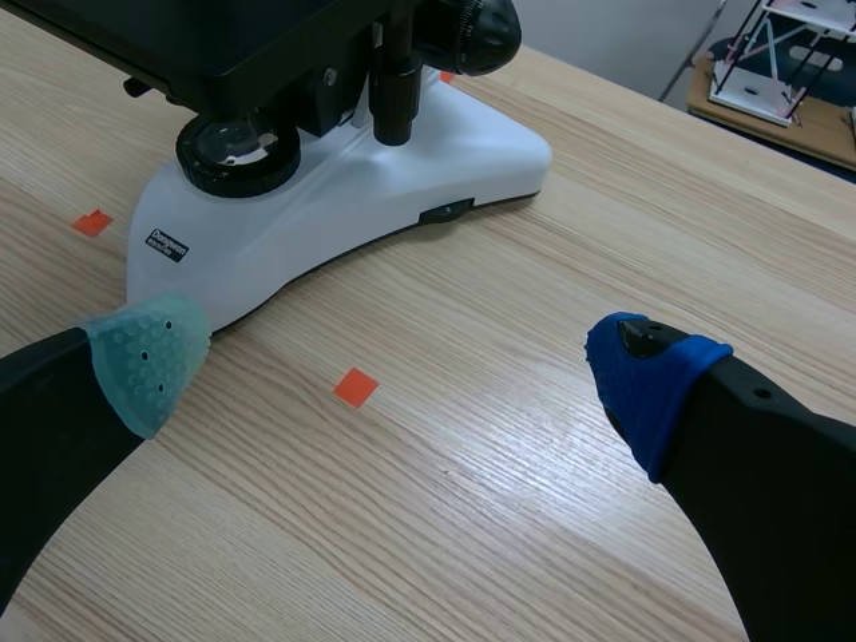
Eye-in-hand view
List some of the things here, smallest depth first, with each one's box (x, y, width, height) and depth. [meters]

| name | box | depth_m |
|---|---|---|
| white microscope | [0, 0, 551, 330] | 0.306 |
| orange tape square | [333, 368, 46, 40] | 0.306 |
| orange tape square | [72, 209, 40, 28] | 0.345 |
| white metal frame | [709, 0, 147, 126] | 1.008 |

